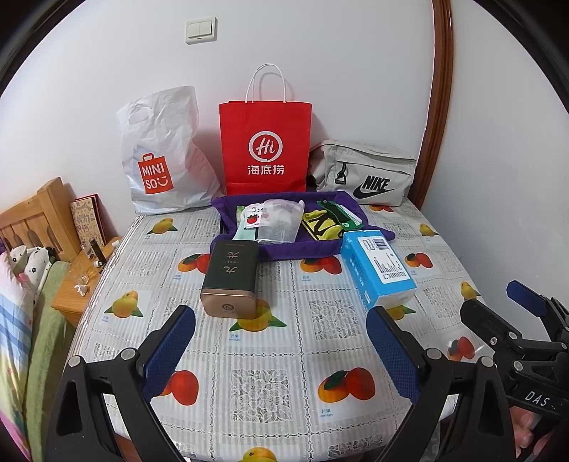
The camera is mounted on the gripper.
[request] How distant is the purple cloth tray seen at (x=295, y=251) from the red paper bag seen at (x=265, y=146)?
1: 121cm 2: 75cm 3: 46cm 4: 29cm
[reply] 4
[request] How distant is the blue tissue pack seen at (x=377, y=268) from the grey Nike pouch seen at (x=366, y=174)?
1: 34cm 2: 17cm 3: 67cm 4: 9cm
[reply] 1
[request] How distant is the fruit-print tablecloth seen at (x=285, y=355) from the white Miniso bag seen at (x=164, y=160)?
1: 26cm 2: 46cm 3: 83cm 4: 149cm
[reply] 2
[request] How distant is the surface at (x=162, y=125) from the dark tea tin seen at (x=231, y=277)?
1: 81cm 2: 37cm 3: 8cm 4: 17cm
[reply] 2
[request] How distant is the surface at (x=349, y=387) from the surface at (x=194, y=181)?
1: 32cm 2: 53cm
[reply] 2
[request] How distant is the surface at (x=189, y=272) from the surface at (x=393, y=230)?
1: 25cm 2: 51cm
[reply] 2
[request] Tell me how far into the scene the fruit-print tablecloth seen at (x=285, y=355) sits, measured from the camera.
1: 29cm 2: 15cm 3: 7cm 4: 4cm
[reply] 1
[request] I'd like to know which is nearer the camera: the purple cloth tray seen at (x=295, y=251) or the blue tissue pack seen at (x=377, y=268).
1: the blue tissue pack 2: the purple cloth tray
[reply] 1
